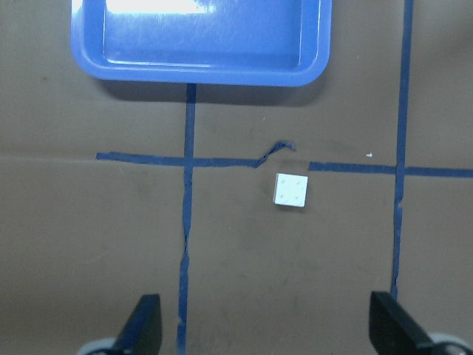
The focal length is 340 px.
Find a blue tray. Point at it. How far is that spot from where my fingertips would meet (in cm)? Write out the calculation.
Where the fingertips would meet: pixel (264, 303), depth ~ 16.0 cm
Blue tray: pixel (240, 42), depth ~ 37.6 cm
Ahead = object depth - fingertip depth = 37.6 - 16.0 = 21.6 cm
Right of the fingertips ~ -1.1 cm
Down from the fingertips ~ -20.6 cm
Total distance = sqrt(ahead**2 + right**2 + down**2) = sqrt(21.6**2 + (-1.1)**2 + (-20.6)**2) = 29.9 cm
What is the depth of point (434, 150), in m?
0.381
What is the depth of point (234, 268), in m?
0.369
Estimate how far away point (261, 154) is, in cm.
37.4
